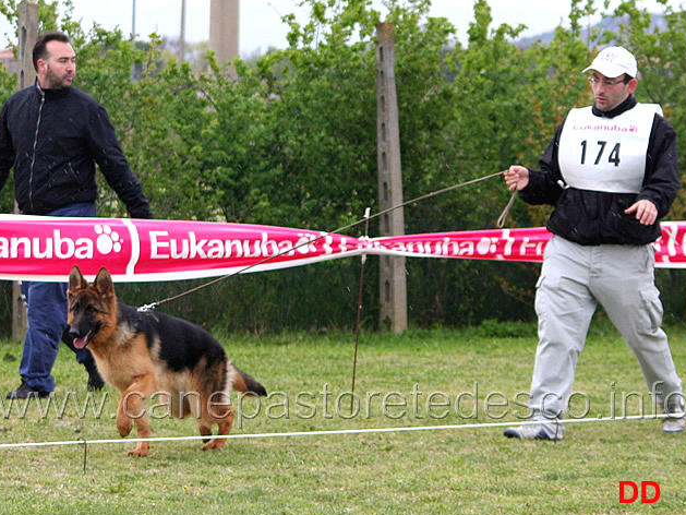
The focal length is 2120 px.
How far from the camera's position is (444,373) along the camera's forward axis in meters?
17.0

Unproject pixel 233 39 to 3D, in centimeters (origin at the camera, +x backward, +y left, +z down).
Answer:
(-3738, 192, -384)

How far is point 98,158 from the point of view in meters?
13.7

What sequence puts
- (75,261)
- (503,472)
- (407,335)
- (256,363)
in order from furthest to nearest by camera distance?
(407,335), (256,363), (75,261), (503,472)

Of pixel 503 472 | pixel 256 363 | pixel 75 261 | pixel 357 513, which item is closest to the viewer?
pixel 357 513

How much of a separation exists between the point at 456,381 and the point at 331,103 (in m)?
5.65

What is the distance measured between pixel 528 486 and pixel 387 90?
12.2 m

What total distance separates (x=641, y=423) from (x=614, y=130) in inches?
78.8

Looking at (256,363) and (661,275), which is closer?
(256,363)

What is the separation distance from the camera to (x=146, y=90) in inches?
802

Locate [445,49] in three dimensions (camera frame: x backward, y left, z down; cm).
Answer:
(-2397, -116, -235)

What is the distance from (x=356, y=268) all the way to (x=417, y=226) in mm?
764

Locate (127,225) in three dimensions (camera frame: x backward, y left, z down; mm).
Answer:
(-13483, 1374, -205)

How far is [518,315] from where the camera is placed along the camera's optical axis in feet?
75.3

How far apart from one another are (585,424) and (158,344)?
2.91m

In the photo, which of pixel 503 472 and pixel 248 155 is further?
pixel 248 155

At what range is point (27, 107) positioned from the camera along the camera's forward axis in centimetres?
1379

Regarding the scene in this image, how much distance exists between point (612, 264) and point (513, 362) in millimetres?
6977

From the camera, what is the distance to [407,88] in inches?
852

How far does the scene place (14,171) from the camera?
1416 cm

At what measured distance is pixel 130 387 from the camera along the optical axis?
34.9 feet

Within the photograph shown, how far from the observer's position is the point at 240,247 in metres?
14.3

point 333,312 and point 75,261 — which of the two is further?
point 333,312
